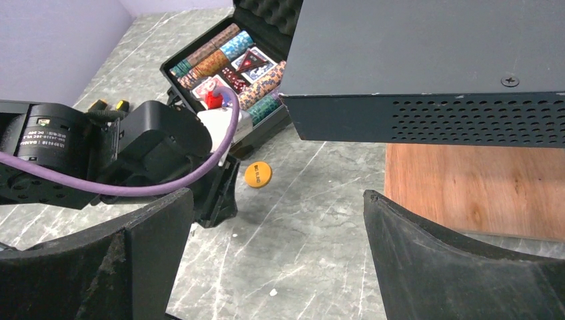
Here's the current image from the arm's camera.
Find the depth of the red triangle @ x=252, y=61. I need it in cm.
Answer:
59.5 centimetres
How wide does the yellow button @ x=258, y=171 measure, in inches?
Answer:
1.9 inches
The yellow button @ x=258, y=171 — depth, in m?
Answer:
0.496 metres
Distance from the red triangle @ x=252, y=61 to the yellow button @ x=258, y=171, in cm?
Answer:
24.4 centimetres
